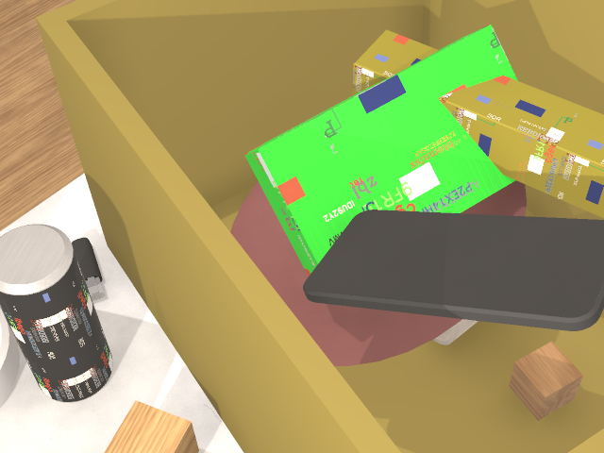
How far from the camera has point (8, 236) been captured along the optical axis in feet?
1.929

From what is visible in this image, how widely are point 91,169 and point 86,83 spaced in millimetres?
122

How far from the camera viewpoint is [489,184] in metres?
0.596

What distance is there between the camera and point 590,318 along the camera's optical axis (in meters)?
0.438

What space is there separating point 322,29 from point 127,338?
0.861ft

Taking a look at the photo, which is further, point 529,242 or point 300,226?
point 300,226

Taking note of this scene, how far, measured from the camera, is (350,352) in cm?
60.7

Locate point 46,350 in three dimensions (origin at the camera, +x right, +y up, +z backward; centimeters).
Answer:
(-16.0, -7.8, -61.1)

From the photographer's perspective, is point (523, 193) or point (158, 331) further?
point (158, 331)

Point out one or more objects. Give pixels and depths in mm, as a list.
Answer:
- box (383, 150): 577 mm
- block (545, 380): 624 mm

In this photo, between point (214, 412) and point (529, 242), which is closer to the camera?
point (529, 242)

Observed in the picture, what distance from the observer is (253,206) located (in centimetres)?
71.9

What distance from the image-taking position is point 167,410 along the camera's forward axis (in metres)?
0.660

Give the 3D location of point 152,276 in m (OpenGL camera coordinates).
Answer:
(-0.098, -0.033, -0.638)

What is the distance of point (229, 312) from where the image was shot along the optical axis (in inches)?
19.17

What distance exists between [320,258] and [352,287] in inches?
2.34

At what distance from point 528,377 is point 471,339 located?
6.5 cm

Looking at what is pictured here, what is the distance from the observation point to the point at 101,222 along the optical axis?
72.4 centimetres
